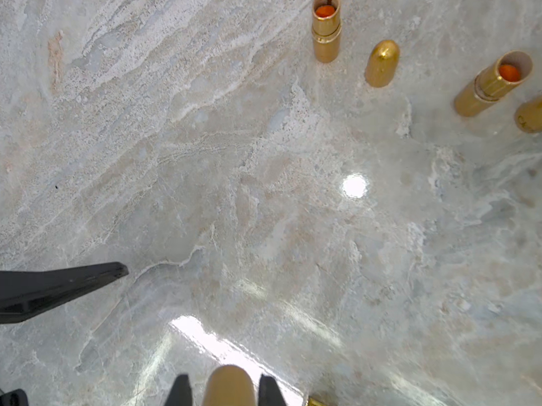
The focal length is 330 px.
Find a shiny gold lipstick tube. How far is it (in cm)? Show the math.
Location: (487, 89)
Edges: (455, 110), (529, 57)
Apparent size = sqrt((529 - 455)**2 + (110 - 57)**2) = 91 px
Physical size ~ 5.1 cm
Distance from the camera = focal length * physical size / apparent size = 330 * 5.1 / 91 = 18.5 cm
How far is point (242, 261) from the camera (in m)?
0.268
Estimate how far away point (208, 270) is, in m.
0.276
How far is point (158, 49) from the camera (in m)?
0.293
